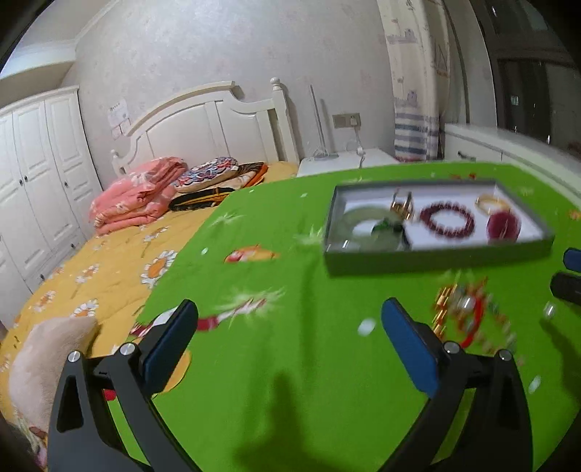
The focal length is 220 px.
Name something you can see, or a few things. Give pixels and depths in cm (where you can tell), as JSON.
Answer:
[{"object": "gold bangle", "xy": [490, 202]}, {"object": "green cartoon-print cloth", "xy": [291, 363], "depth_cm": 14.8}, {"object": "pale green bangle", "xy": [358, 220]}, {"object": "grey tray", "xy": [436, 260], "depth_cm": 17.4}, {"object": "dark red bead bracelet", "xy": [447, 218]}]

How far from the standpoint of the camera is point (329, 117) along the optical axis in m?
1.241

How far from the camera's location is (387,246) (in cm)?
22.0

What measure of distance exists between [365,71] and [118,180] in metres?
1.761

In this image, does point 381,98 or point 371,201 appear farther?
point 381,98

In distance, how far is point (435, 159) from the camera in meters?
0.813

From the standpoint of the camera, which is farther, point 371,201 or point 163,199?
point 163,199

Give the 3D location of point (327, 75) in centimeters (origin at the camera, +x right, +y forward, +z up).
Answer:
(23.2, 108.9, 99.8)

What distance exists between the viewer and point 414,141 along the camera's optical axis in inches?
36.80

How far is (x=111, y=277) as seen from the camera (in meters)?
0.655

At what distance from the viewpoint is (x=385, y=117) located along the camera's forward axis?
1190 millimetres

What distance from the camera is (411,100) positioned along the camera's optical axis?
0.848 metres

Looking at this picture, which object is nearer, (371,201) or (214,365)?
(214,365)

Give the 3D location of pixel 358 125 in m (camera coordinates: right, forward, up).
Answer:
(0.438, 1.244, 0.718)

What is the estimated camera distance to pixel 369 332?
15.6 centimetres

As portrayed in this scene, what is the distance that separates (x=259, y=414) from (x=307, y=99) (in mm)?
1458

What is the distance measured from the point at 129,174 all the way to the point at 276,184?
1.258 meters

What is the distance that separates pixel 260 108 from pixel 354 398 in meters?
1.445
